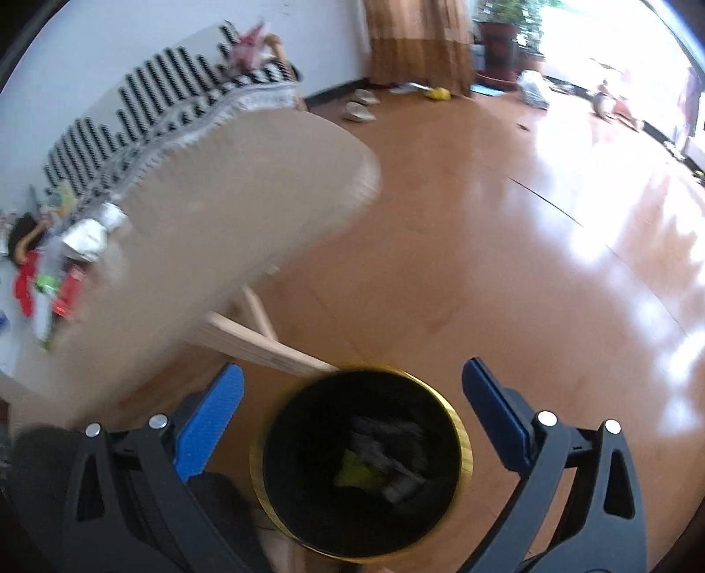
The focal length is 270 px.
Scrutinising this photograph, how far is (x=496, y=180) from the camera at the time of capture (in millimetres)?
819

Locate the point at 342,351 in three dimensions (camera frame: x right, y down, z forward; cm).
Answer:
(-2.5, 13.6, 59.1)

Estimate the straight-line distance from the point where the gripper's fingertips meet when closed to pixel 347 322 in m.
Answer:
0.50

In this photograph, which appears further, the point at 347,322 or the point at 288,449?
the point at 347,322

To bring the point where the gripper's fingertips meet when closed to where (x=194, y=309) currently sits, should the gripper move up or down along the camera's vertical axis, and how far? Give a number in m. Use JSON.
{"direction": "up", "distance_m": 0.022}

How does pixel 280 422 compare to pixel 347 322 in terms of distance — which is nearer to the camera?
pixel 280 422

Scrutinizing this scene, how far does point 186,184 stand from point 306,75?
1803 mm

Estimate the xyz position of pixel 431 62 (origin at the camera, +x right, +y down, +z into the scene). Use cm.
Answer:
(53.8, -157.4, 132.2)

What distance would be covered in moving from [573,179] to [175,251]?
127.7 centimetres

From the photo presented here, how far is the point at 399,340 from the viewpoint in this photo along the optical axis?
0.58 meters

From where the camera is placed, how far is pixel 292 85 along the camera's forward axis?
899mm

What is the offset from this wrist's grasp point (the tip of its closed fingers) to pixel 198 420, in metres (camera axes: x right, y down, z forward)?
(-0.052, 0.007, -0.058)

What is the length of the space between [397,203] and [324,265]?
0.32 metres

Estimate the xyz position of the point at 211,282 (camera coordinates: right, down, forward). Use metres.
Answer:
(-0.106, -0.005, 0.182)

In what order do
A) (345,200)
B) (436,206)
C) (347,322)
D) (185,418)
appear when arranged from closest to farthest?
1. (185,418)
2. (345,200)
3. (347,322)
4. (436,206)

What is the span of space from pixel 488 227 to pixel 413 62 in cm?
164.0

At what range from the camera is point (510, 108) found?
1.21 m

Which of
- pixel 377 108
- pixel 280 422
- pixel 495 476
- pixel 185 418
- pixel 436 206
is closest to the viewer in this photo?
pixel 185 418

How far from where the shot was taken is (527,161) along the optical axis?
0.87m

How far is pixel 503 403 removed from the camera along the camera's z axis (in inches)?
3.00

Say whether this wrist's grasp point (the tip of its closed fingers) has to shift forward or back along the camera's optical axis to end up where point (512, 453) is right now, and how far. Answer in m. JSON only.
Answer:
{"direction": "back", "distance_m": 0.065}

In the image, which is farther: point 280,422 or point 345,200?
point 280,422

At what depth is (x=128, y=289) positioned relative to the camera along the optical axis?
8.39 inches

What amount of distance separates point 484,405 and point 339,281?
62.5 centimetres

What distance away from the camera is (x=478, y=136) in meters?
1.02

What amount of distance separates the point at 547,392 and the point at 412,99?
1.78 m

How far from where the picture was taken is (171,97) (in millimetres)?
938
